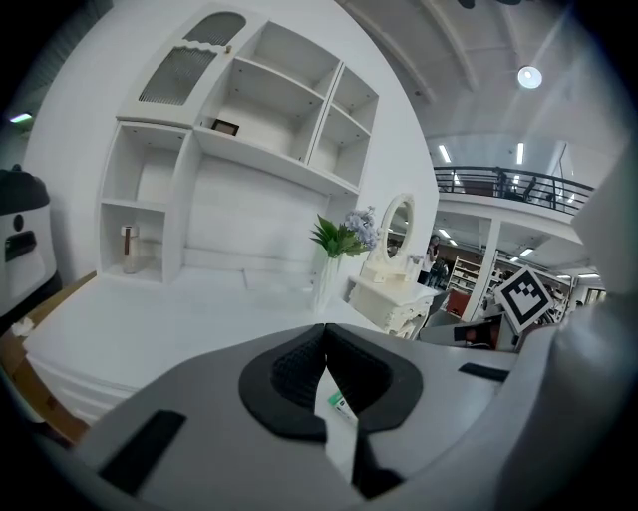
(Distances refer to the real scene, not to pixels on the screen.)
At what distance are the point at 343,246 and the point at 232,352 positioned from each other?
1.416 ft

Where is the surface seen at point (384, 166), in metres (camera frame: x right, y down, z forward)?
(0.505, -0.704, 1.053)

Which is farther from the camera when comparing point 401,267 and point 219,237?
point 401,267

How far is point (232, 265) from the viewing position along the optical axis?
663mm

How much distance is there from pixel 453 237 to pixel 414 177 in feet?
15.66

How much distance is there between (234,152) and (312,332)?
0.64 m

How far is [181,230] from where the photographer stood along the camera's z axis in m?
0.45

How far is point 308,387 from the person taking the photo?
79 millimetres

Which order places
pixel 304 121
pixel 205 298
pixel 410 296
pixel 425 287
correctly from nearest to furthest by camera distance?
1. pixel 205 298
2. pixel 304 121
3. pixel 410 296
4. pixel 425 287

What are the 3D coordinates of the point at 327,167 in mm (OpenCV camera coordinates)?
(37, -504, 799)

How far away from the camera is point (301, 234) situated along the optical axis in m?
0.83

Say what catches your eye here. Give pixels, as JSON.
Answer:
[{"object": "packet", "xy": [337, 405]}]

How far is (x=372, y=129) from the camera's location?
2.003 feet

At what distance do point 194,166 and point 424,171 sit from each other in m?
2.10

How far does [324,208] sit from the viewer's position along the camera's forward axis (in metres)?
0.86

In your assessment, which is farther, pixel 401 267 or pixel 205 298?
pixel 401 267

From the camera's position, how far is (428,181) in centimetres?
155.9

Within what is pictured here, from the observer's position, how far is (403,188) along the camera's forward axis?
127.3 cm
